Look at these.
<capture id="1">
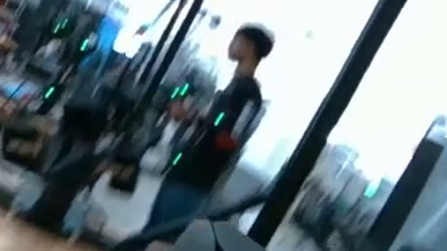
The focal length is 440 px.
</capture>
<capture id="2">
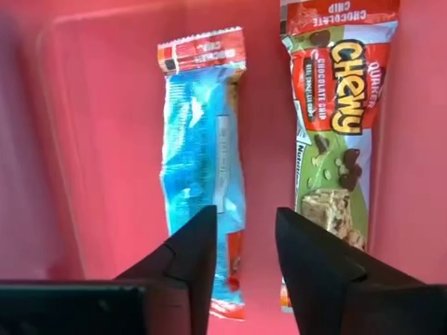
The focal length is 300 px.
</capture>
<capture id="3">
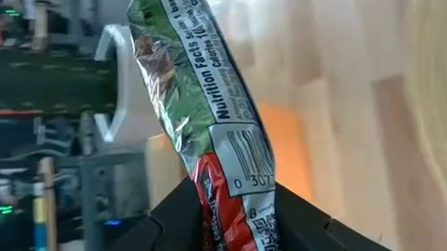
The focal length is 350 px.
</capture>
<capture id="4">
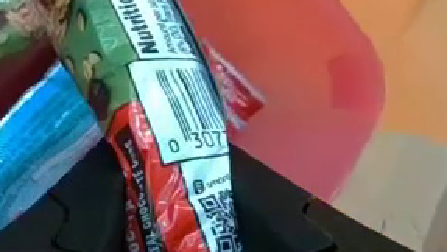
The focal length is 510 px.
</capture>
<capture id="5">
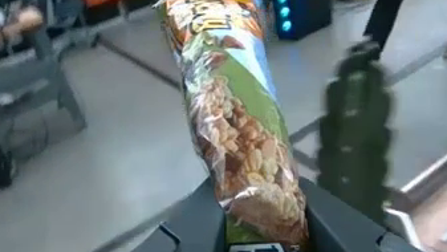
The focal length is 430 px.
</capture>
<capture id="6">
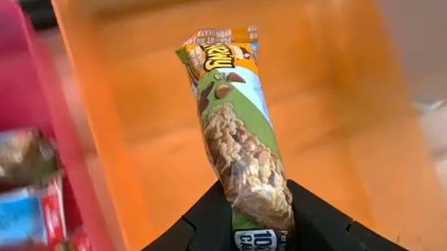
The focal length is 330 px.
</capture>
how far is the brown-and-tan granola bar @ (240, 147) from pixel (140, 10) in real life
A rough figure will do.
0.2 metres
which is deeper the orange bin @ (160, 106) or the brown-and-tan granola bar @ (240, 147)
the orange bin
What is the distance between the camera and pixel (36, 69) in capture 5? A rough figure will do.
2.9 metres
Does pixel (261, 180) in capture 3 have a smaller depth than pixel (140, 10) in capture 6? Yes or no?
yes
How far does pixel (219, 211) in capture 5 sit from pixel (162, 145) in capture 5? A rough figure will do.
2.6 metres
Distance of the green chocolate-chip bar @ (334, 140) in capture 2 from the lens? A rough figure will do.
0.1 metres
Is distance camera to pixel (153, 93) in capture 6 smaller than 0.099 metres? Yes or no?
no
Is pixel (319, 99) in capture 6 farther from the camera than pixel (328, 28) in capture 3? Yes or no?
no
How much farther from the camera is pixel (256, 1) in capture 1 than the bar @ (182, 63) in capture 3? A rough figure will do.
3.0 metres
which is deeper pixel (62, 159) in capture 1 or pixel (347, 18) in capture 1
pixel (347, 18) in capture 1
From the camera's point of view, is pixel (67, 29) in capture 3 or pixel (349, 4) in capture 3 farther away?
pixel (67, 29) in capture 3
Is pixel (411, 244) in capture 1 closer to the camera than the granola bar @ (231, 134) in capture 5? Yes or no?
no
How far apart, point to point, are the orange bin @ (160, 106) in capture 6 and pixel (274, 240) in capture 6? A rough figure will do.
0.2 metres
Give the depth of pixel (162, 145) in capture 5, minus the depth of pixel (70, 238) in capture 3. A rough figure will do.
-0.4 metres
